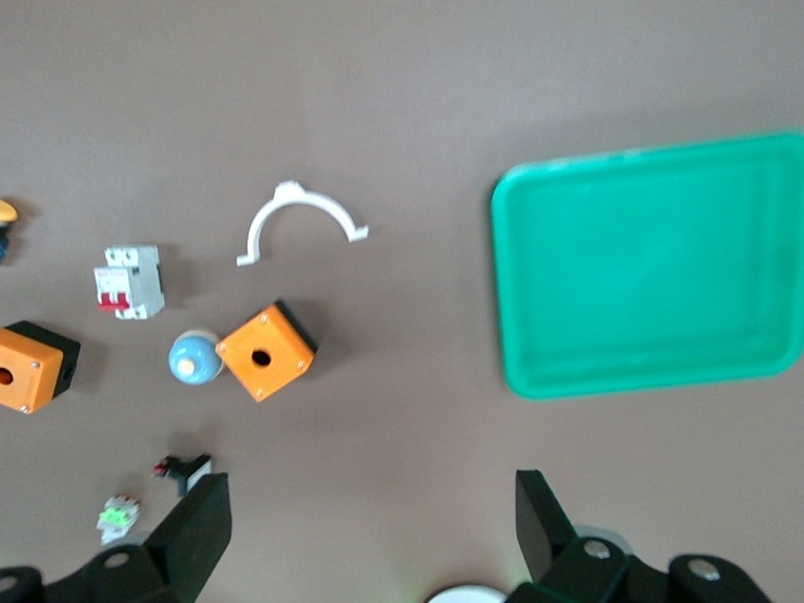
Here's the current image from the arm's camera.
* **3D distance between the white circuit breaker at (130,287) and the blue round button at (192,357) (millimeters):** 102
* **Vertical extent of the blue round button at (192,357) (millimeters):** 45
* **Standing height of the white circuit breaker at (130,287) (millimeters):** 72
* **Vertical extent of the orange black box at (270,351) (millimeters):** 65
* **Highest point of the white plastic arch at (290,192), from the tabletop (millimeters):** 18
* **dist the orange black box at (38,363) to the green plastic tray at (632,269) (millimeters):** 676
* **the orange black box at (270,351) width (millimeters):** 89
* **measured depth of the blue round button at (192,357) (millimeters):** 551
